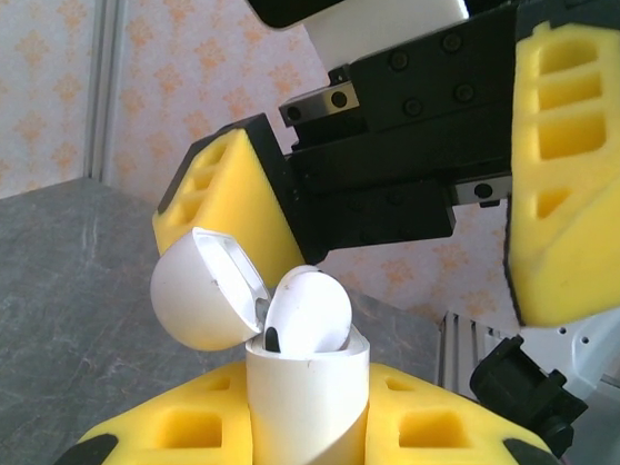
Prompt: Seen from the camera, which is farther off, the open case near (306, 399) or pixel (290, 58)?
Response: I think pixel (290, 58).

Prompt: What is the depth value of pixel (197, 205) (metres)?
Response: That's 0.129 m.

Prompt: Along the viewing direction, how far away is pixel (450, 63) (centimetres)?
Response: Maybe 12.8 cm.

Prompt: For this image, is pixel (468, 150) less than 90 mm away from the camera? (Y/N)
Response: N.

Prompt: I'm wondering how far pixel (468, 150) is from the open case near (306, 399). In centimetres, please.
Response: roughly 10.5 cm

